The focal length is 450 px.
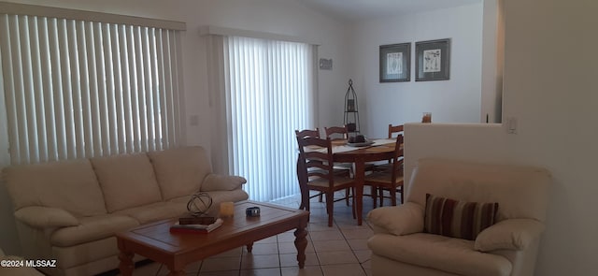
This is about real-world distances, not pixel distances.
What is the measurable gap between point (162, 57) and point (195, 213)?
75.2 inches

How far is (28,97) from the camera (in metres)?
3.53

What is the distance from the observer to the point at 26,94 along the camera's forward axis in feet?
11.6

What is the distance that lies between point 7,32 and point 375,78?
4460 mm

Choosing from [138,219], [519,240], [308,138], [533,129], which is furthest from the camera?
[308,138]

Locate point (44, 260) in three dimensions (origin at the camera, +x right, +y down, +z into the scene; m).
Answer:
(-1.79, 0.86, 3.15)

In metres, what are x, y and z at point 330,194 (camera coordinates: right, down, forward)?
(0.30, 0.55, 4.36)

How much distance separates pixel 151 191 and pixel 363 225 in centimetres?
202

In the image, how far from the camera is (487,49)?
15.2ft

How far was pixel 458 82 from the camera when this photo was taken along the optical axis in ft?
18.2

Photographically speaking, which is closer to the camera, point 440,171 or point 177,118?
point 440,171

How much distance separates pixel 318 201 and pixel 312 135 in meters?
0.85

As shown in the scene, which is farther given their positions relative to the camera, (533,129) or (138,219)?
(138,219)

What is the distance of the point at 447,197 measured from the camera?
297cm

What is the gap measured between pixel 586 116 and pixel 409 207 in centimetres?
119

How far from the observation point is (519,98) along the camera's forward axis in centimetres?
293

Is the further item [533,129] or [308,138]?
[308,138]

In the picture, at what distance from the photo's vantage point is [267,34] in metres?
5.19

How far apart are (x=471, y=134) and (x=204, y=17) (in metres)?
2.98

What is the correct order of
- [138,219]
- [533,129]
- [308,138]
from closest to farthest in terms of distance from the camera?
1. [533,129]
2. [138,219]
3. [308,138]

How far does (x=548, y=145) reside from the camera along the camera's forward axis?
284 centimetres

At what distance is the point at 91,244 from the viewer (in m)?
3.11

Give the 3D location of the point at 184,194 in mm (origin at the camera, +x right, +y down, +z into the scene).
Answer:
(-1054, 516, 4129)
